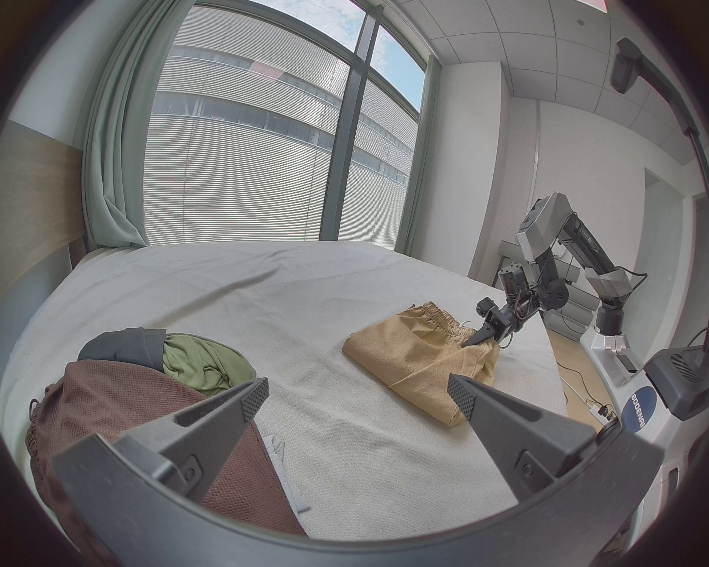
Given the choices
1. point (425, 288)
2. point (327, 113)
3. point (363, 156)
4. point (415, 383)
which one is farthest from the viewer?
point (363, 156)

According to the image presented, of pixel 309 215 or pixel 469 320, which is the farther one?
pixel 309 215

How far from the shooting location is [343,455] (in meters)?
0.165

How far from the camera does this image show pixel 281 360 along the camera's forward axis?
0.924ft

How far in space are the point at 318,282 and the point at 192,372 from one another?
0.449m

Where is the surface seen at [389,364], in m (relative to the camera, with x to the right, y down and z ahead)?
(0.054, 0.122, 0.276)

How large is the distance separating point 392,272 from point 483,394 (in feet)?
2.749

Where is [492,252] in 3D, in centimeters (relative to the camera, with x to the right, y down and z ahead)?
(176.4, -40.4, 210.3)

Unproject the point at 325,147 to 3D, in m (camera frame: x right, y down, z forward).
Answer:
(-0.223, -1.072, 1.298)

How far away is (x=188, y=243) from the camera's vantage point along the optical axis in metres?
0.789

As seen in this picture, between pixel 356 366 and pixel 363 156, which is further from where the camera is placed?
pixel 363 156

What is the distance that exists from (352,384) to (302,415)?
8.8 cm

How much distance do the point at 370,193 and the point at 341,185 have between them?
0.395 m

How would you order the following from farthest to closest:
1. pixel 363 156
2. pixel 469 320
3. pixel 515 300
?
pixel 363 156 → pixel 469 320 → pixel 515 300

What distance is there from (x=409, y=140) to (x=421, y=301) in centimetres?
210.7

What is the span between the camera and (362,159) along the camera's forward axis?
1504 mm

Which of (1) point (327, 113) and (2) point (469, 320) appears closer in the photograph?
(2) point (469, 320)

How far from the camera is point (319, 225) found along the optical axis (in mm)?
1529

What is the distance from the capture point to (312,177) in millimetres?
1319

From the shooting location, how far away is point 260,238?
118.7cm

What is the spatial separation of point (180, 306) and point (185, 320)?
52 mm

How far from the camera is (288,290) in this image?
51.4 centimetres

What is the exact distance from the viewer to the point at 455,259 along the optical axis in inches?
75.63
